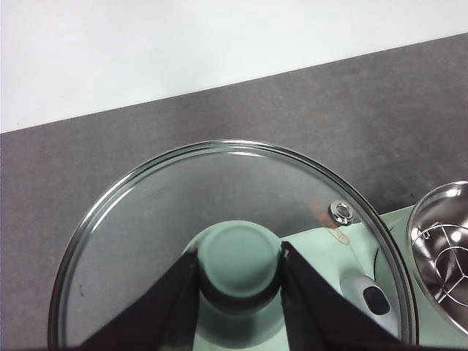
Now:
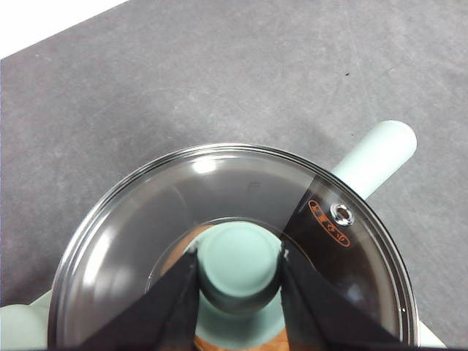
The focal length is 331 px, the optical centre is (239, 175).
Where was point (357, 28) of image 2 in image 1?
out of view
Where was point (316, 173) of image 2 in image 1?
moved
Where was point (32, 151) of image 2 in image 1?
[297, 142]
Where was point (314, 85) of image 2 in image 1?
out of view
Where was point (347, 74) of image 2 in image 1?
out of view
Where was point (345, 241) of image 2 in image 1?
moved
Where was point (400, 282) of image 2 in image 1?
moved
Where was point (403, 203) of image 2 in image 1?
out of view
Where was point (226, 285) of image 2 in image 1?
moved
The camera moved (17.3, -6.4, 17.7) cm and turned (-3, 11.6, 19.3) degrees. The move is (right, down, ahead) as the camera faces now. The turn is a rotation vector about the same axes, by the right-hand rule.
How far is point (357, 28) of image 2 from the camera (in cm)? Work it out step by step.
Match in image 1: out of view, so can't triangulate
Estimated depth ≈ 44.3 cm
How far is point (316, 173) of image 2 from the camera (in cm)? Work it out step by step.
Match in image 1: it moved, so can't triangulate
Estimated depth ≈ 18.0 cm
